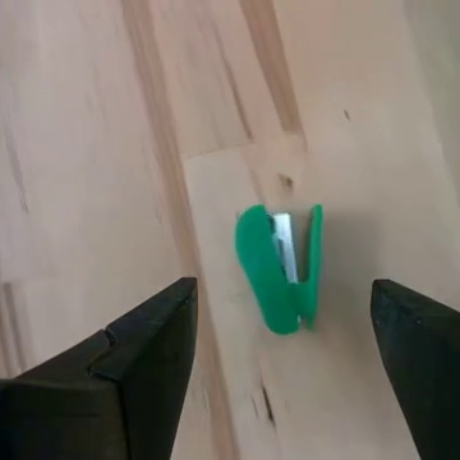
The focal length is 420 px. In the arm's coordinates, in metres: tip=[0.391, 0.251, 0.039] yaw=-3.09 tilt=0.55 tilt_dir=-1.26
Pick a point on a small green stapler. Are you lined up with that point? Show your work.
Small green stapler: at (280, 266)
Spot straight below the gripper: (292, 306)
Gap right in the picture ≈ -0.003 m
Gap up in the picture ≈ 0.011 m
Picture right, in the arm's axes = (cos(yaw), sin(yaw)) = (cos(-3.09), sin(-3.09)) = (-0.999, -0.052)
Picture up, in the arm's axes = (-sin(yaw), cos(yaw)) = (0.052, -0.999)
Move = gap right × picture right + gap up × picture up = -0.003 × (-0.999, -0.052) + 0.011 × (0.052, -0.999) = (0.004, -0.011) m
Goal = tip + move = (0.391, 0.251) + (0.004, -0.011) = (0.395, 0.240) m
Length of the move = √(0.004² + (-0.011)²) = 0.012 m
Lined up (within 0.02 m)? 0.012 < 0.02, so yes
